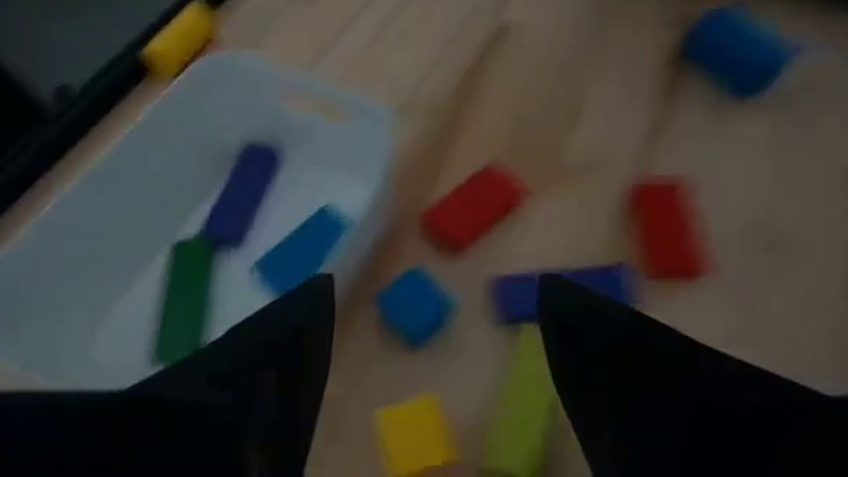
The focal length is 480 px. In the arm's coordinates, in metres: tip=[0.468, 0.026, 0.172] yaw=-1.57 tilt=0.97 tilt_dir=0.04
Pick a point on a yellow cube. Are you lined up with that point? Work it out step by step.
Yellow cube: at (412, 429)
Spot straight below the gripper: (439, 425)
Error right in the image ≈ -0.012 m
Error up in the image ≈ -0.001 m
Image right, in the arm's axes = (cos(yaw), sin(yaw)) = (cos(-1.57), sin(-1.57)) = (0.001, -1.000)
Image up, in the arm's axes = (-sin(yaw), cos(yaw)) = (1.000, 0.001)
Move = error right · image right + error up · image up = -0.012 · (0.001, -1.000) + (-0.001) · (1.000, 0.001) = (-0.001, 0.012) m
New position = tip + move = (0.468, 0.026) + (-0.001, 0.012) = (0.467, 0.038) m
Distance to move = √((-0.001)² + 0.012²) = 0.012 m
Lined up (within 0.02 m)? 0.012 < 0.02, so yes
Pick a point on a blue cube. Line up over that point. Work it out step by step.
Blue cube: at (412, 306)
Spot straight below the gripper: (439, 425)
Error right in the image ≈ -0.011 m
Error up in the image ≈ 0.058 m
Image right, in the arm's axes = (cos(yaw), sin(yaw)) = (cos(-1.57), sin(-1.57)) = (0.001, -1.000)
Image up, in the arm's axes = (-sin(yaw), cos(yaw)) = (1.000, 0.001)
Move = error right · image right + error up · image up = -0.011 · (0.001, -1.000) + 0.058 · (1.000, 0.001) = (0.058, 0.011) m
New position = tip + move = (0.468, 0.026) + (0.058, 0.011) = (0.526, 0.037) m
Distance to move = √(0.058² + 0.011²) = 0.059 m
Lined up already (within 0.02 m)? 0.059 ≥ 0.02, so no
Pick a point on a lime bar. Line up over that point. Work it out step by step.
Lime bar: at (520, 395)
Spot straight below the gripper: (439, 425)
Error right in the image ≈ 0.041 m
Error up in the image ≈ 0.016 m
Image right, in the arm's axes = (cos(yaw), sin(yaw)) = (cos(-1.57), sin(-1.57)) = (0.001, -1.000)
Image up, in the arm's axes = (-sin(yaw), cos(yaw)) = (1.000, 0.001)
Move = error right · image right + error up · image up = 0.041 · (0.001, -1.000) + 0.016 · (1.000, 0.001) = (0.016, -0.041) m
New position = tip + move = (0.468, 0.026) + (0.016, -0.041) = (0.484, -0.015) m
Distance to move = √(0.016² + (-0.041)²) = 0.044 m
Lined up already (within 0.02 m)? 0.044 ≥ 0.02, so no
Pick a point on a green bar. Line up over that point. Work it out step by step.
Green bar: at (187, 298)
Spot straight below the gripper: (439, 425)
Error right in the image ≈ -0.142 m
Error up in the image ≈ 0.072 m
Image right, in the arm's axes = (cos(yaw), sin(yaw)) = (cos(-1.57), sin(-1.57)) = (0.001, -1.000)
Image up, in the arm's axes = (-sin(yaw), cos(yaw)) = (1.000, 0.001)
Move = error right · image right + error up · image up = -0.142 · (0.001, -1.000) + 0.072 · (1.000, 0.001) = (0.072, 0.142) m
New position = tip + move = (0.468, 0.026) + (0.072, 0.142) = (0.540, 0.168) m
Distance to move = √(0.072² + 0.142²) = 0.159 m
Lined up already (within 0.02 m)? 0.159 ≥ 0.02, so no
